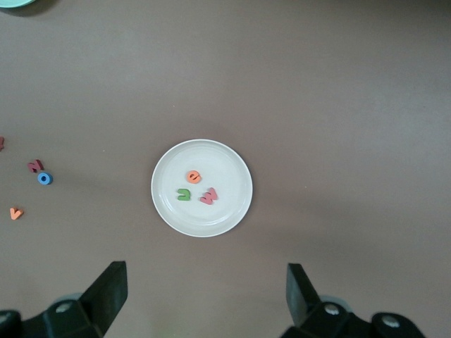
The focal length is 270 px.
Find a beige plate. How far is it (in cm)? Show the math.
Pixel: (227, 215)
Edges: (151, 188), (252, 188)
Size in the image = 252 - 151 = 101 px
Actual size ~ 20.0 cm
Distance from the camera = focal length * actual size / size in the image = 270 * 20.0 / 101 = 53.5 cm
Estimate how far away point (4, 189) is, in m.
0.574
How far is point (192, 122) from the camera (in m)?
0.535
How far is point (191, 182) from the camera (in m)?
0.550
